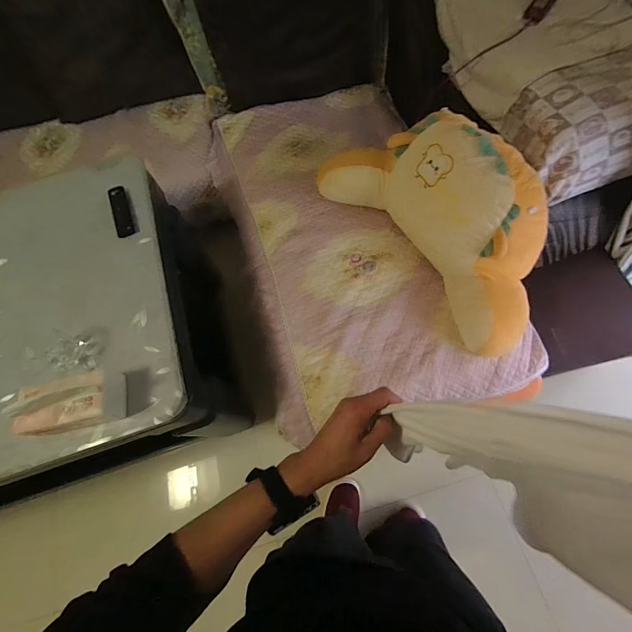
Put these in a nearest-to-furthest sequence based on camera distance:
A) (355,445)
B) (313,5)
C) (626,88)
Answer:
(355,445), (626,88), (313,5)

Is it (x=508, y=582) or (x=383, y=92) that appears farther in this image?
(x=383, y=92)

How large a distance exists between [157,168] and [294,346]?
963 mm

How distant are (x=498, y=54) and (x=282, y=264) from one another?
0.95 meters

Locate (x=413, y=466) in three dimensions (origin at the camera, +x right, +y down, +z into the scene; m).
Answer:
(0.361, 0.558, 1.200)

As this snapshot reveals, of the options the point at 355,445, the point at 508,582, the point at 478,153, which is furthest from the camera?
the point at 508,582

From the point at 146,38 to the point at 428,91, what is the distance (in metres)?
1.15

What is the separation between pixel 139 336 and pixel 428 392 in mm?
754

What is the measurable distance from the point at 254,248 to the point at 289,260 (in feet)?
0.48

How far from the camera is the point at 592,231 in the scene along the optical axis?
1.06m

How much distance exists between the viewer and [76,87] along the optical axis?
1316 millimetres

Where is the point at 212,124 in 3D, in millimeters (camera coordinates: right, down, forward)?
(-436, -807, 1366)

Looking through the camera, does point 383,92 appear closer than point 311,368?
No

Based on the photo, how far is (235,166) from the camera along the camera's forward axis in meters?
1.27

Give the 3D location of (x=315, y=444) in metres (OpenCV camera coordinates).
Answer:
(0.000, 0.149, 0.378)

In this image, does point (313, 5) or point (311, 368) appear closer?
point (311, 368)

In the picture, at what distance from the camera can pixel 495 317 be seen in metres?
0.84

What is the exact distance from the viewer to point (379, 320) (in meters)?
0.96

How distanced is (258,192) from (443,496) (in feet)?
4.18

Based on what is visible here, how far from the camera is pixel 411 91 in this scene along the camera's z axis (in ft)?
4.32

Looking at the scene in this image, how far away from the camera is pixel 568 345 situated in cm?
106.2

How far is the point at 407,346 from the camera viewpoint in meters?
0.93

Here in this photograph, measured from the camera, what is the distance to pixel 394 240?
104.6 centimetres
